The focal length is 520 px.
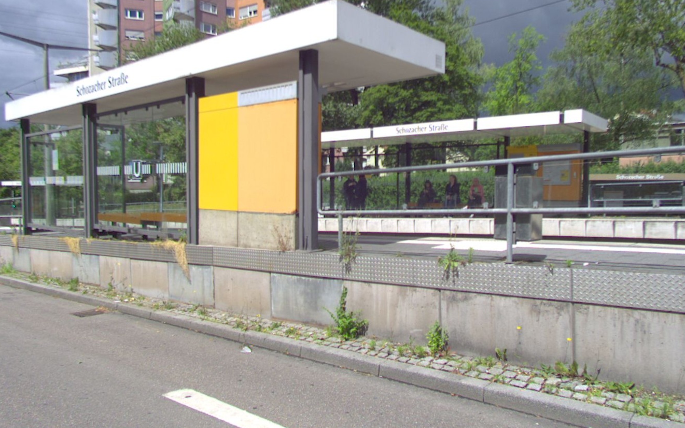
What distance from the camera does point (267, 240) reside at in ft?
21.4

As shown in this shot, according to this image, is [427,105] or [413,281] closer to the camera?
[413,281]

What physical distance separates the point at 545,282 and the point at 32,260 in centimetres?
1150

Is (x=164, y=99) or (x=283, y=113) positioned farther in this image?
(x=164, y=99)

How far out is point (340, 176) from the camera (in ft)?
18.9

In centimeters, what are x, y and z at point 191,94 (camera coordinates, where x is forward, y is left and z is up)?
(882, 260, 200)

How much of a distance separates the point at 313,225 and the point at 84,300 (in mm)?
4849

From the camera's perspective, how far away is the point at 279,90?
6.29m

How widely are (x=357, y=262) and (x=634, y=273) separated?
2.61 m

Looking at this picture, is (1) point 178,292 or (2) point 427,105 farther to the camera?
(2) point 427,105

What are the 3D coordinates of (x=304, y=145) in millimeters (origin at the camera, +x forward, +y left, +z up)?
(6045, 445, 775)

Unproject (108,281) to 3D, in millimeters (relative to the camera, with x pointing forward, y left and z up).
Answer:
(9259, 4218, -1174)

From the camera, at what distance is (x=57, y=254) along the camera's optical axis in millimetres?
10813

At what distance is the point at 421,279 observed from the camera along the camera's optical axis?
16.3ft

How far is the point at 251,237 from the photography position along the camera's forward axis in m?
6.70

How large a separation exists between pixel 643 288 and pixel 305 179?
3.57 meters

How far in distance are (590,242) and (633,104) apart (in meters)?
29.4

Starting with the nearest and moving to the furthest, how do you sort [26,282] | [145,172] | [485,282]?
1. [485,282]
2. [145,172]
3. [26,282]

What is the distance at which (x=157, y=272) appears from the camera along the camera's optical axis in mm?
8203

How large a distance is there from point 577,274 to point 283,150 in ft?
11.8

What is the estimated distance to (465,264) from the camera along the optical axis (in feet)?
15.4

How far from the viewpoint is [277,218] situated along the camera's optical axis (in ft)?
20.9

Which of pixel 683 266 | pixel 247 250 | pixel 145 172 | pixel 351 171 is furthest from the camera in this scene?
pixel 145 172
